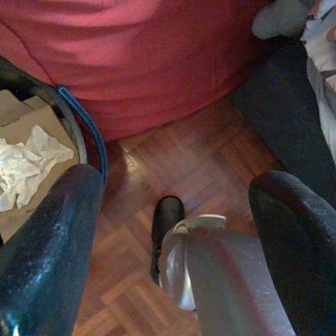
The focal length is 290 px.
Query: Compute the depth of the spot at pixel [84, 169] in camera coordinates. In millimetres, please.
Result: About 92 mm
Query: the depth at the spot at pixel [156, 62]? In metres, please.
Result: About 0.357 m
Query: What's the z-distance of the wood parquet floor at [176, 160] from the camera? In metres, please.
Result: About 0.640 m
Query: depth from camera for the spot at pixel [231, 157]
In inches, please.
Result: About 25.7 in
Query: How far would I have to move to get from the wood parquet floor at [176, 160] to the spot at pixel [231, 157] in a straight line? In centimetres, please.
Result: About 12.9 cm
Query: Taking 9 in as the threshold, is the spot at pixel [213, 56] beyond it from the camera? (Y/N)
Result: Y
